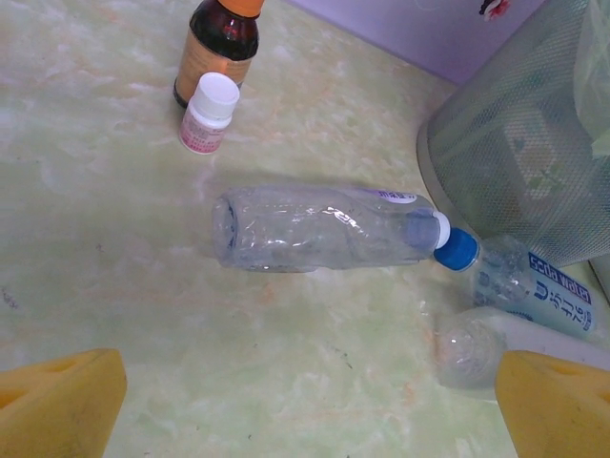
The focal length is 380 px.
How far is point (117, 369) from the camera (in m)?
0.091
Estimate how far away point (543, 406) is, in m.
0.075
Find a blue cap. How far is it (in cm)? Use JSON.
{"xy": [458, 253], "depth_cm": 29.2}
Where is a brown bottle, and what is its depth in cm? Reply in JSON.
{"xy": [221, 45], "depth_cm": 22.3}
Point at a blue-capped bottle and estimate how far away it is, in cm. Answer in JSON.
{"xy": [511, 281], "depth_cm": 28.9}
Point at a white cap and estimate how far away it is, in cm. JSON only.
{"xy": [214, 99], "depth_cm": 22.2}
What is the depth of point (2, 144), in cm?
20.1
